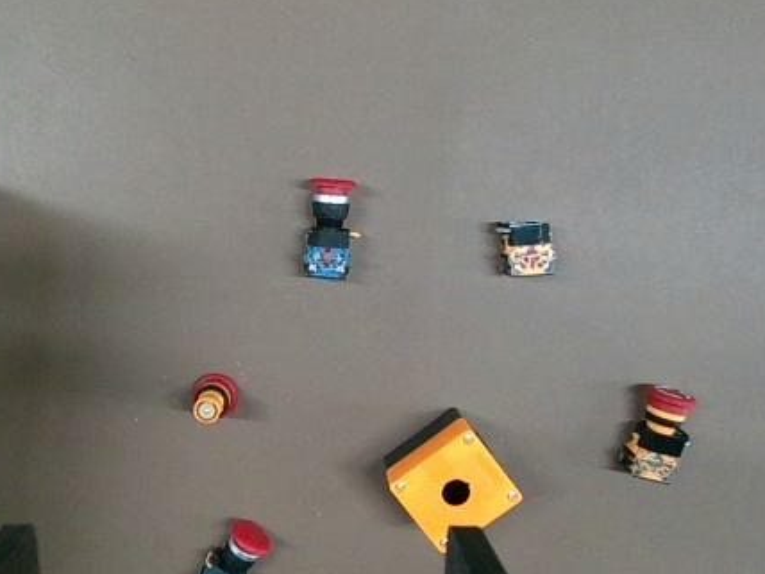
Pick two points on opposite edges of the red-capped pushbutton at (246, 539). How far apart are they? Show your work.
Actual span: about 3.8 cm
Opposite edges: (231, 532), (269, 551)
Span in pixels = sqrt((269 - 231)^2 + (551 - 532)^2) = 42 px
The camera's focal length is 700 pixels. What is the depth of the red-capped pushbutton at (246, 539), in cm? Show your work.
Depth = focal length * actual span / span in pixels = 700 * 3.8 / 42 = 63.3 cm
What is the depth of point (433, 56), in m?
0.543
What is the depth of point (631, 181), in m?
0.552
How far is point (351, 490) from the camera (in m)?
0.599
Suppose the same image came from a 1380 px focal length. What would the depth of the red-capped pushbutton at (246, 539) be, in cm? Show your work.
Depth = focal length * actual span / span in pixels = 1380 * 3.8 / 42 = 124.9 cm
